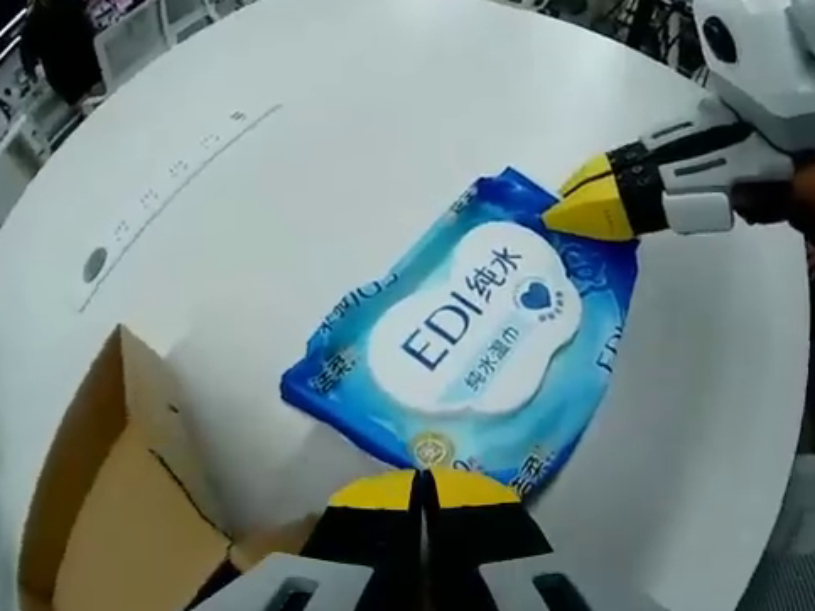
- camera range to the white cloud-shaped label at 471,343: 6.0in.
- the white cloud-shaped label at 471,343 aperture needed: 2.5in.
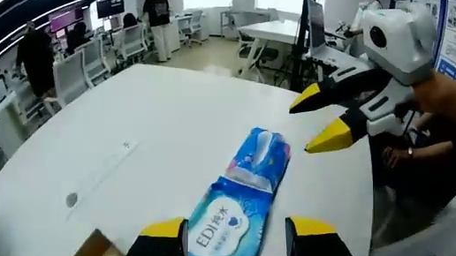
- camera range to the blue plastic pack at 226,222: 10.2in.
- the blue soft packet at 258,165 aperture needed: 3.9in.
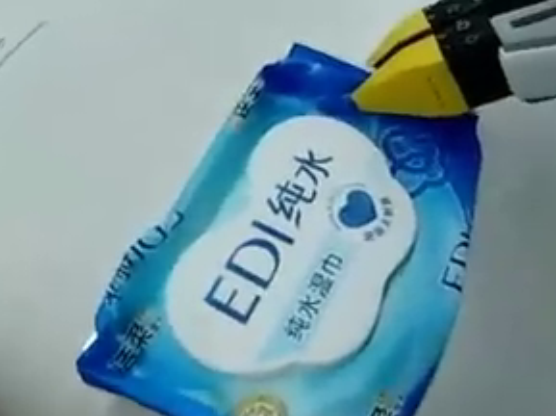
- camera range to the white cloud-shaped label at 281,284: 5.5in.
